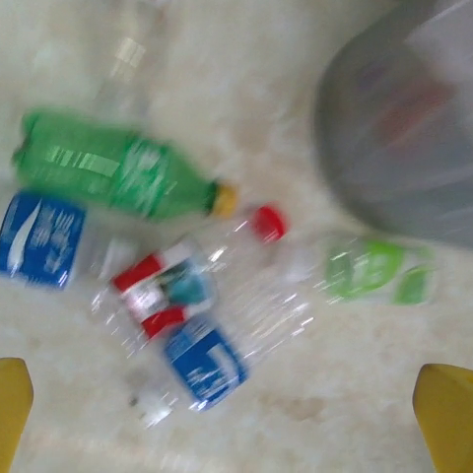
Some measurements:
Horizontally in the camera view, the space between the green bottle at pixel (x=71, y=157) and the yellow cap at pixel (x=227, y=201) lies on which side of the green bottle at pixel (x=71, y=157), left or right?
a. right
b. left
a

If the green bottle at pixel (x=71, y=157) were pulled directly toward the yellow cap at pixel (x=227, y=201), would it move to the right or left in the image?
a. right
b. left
a

